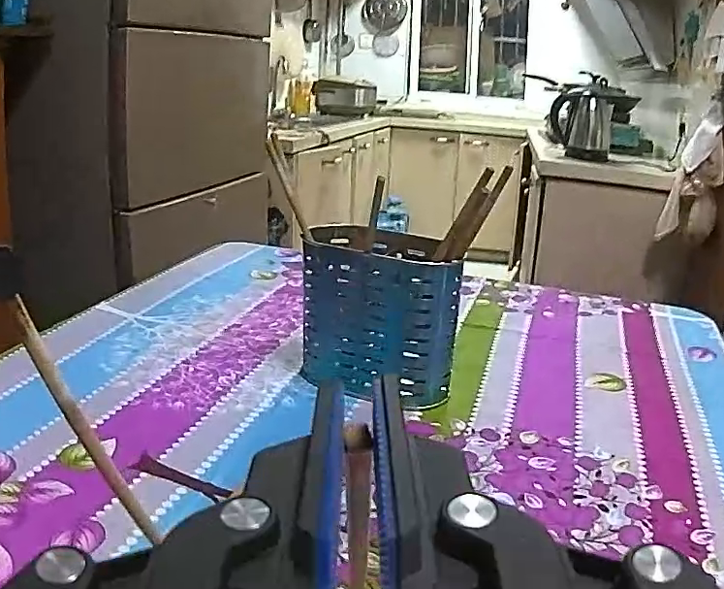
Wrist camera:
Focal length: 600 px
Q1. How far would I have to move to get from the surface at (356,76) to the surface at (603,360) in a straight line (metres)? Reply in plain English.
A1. Roughly 3.31 metres.

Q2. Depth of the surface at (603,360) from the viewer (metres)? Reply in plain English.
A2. Roughly 0.64 metres.

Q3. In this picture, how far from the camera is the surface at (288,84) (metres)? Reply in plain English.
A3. 3.01 metres, roughly.

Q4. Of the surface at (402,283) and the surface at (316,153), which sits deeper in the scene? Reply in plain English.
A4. The surface at (316,153) is more distant.

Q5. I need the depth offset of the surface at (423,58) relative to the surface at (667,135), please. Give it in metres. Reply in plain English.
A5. The surface at (423,58) sits 1.49 metres further back.

